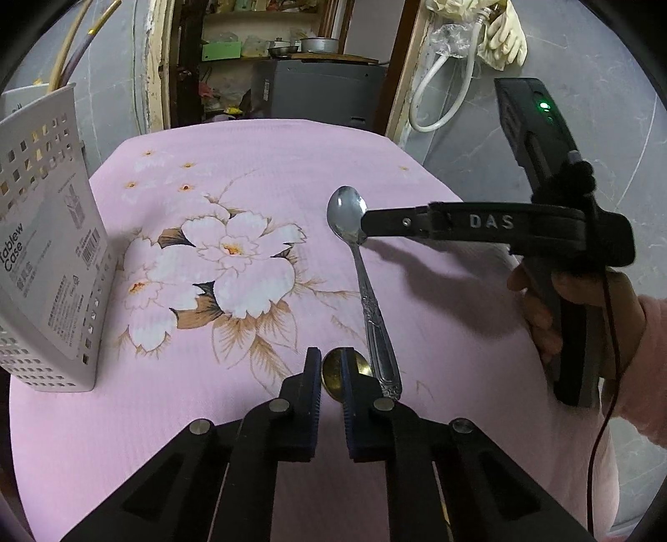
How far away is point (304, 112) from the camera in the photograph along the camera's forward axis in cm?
85.2

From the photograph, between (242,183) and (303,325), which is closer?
(303,325)

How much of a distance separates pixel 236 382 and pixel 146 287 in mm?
88

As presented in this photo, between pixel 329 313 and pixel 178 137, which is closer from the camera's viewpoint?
pixel 329 313

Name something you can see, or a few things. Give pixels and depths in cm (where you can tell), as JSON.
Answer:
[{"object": "pink sleeve", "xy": [650, 379]}, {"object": "white perforated utensil case", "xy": [50, 250]}, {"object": "pink flowered tablecloth", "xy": [250, 167], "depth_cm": 23.5}, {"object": "silver spoon", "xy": [371, 309], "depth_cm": 15.2}, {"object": "grey cabinet", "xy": [321, 92], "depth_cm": 80.0}, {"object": "gold spoon", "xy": [332, 375], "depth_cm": 11.9}]

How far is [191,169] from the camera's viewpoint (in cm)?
21.7

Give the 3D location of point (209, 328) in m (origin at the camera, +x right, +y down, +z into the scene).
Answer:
(-0.065, 0.020, 0.127)

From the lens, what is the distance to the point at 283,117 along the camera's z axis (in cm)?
83.9

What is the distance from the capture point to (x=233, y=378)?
0.370ft

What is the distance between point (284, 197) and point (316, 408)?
0.596 ft

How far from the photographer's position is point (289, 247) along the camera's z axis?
6.85 inches

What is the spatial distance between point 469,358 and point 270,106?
105.9 cm

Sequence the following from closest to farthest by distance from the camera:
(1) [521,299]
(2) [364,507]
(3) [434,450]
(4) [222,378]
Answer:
1. (3) [434,450]
2. (2) [364,507]
3. (4) [222,378]
4. (1) [521,299]

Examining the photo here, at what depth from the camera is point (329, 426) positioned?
0.11 m

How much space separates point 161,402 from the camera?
9.6cm

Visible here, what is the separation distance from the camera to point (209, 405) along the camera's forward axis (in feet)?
0.33

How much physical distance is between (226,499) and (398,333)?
4.91 inches

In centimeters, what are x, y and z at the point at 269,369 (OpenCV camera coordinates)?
(-2.9, 3.9, 11.9)
